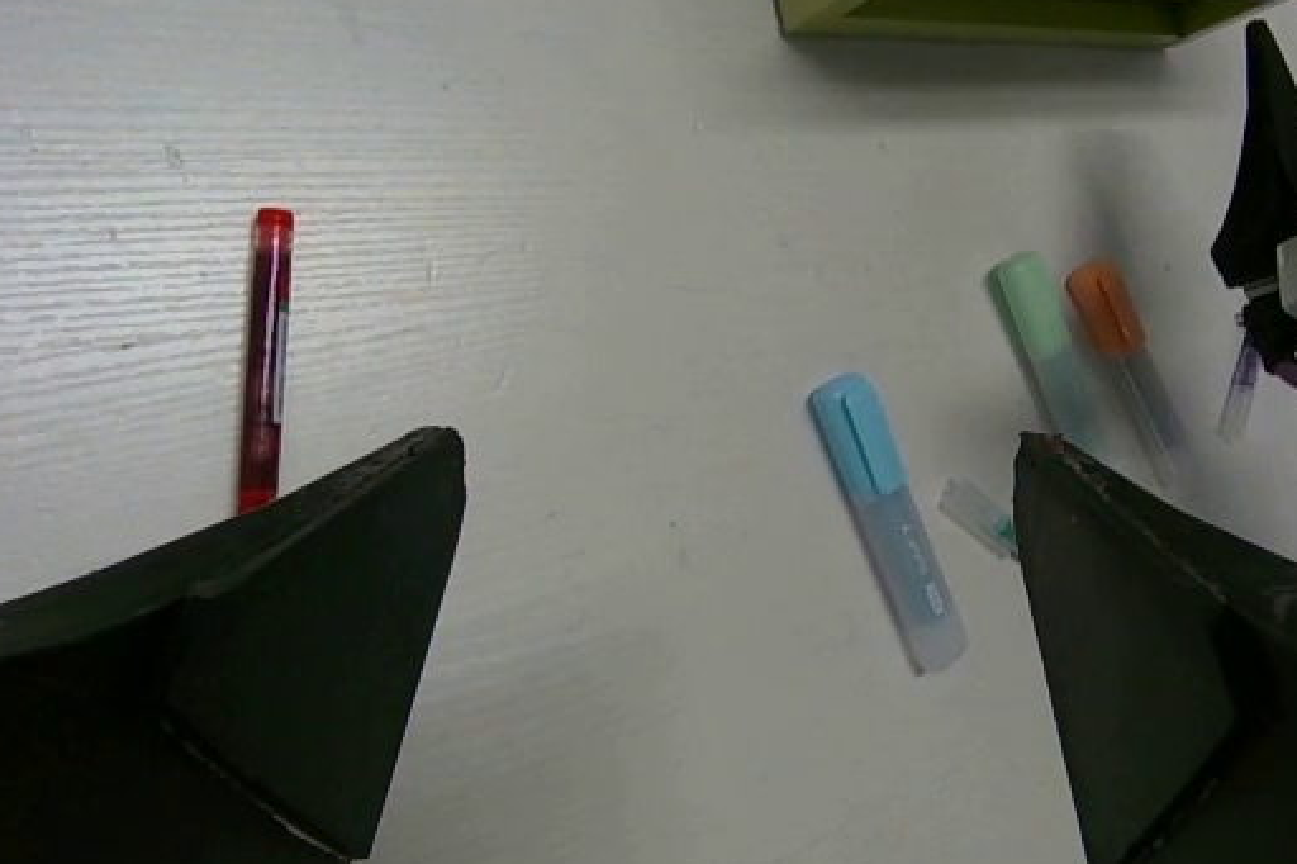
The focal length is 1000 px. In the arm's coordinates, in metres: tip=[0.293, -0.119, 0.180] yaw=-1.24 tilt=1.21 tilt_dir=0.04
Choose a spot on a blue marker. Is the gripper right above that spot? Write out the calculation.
Blue marker: at (847, 406)
Where the gripper would land: (402, 507)
Offset right in the image: about 0.149 m
Offset up in the image: about 0.041 m
Image right, in the arm's axes = (cos(yaw), sin(yaw)) = (cos(-1.24), sin(-1.24)) = (0.325, -0.946)
Image up, in the arm's axes = (-sin(yaw), cos(yaw)) = (0.946, 0.325)
Move = offset right * image right + offset up * image up = 0.149 * (0.325, -0.946) + 0.041 * (0.946, 0.325) = (0.087, -0.128) m
Goal = tip + move = (0.293, -0.119) + (0.087, -0.128) = (0.380, -0.247) m
Length of the move = sqrt(0.087^2 + (-0.128)^2) = 0.155 m
Lined up (within 0.02 m)? 0.155 >= 0.02, so no
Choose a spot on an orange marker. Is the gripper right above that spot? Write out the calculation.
Orange marker: at (1100, 295)
Where the gripper would land: (402, 507)
Offset right in the image: about 0.302 m
Offset up in the image: about 0.108 m
Image right, in the arm's axes = (cos(yaw), sin(yaw)) = (cos(-1.24), sin(-1.24)) = (0.325, -0.946)
Image up, in the arm's axes = (-sin(yaw), cos(yaw)) = (0.946, 0.325)
Move = offset right * image right + offset up * image up = 0.302 * (0.325, -0.946) + 0.108 * (0.946, 0.325) = (0.200, -0.251) m
Goal = tip + move = (0.293, -0.119) + (0.200, -0.251) = (0.493, -0.370) m
Length of the move = sqrt(0.200^2 + (-0.251)^2) = 0.321 m
Lined up (within 0.02 m)? 0.321 >= 0.02, so no
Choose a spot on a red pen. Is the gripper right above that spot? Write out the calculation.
Red pen: at (272, 231)
Where the gripper would land: (402, 507)
Offset right in the image: about -0.043 m
Offset up in the image: about 0.072 m
Image right, in the arm's axes = (cos(yaw), sin(yaw)) = (cos(-1.24), sin(-1.24)) = (0.325, -0.946)
Image up, in the arm's axes = (-sin(yaw), cos(yaw)) = (0.946, 0.325)
Move = offset right * image right + offset up * image up = -0.043 * (0.325, -0.946) + 0.072 * (0.946, 0.325) = (0.054, 0.064) m
Goal = tip + move = (0.293, -0.119) + (0.054, 0.064) = (0.347, -0.055) m
Length of the move = sqrt(0.054^2 + 0.064^2) = 0.084 m
Lined up (within 0.02 m)? 0.084 >= 0.02, so no
